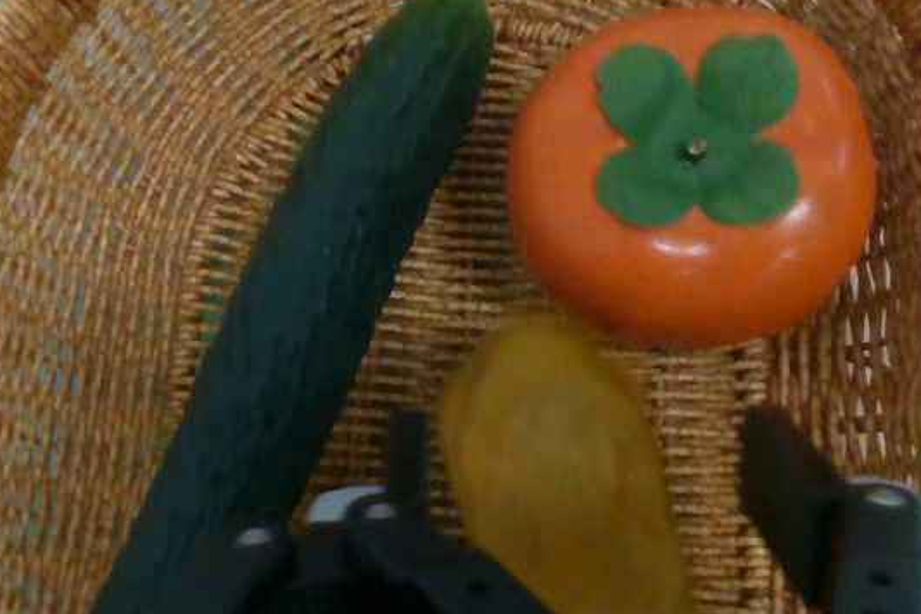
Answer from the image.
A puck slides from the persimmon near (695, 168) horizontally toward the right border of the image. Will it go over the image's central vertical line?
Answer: No
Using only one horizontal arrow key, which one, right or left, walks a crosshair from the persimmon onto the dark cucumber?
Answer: Left
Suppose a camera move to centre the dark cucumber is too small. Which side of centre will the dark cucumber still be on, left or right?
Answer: Left
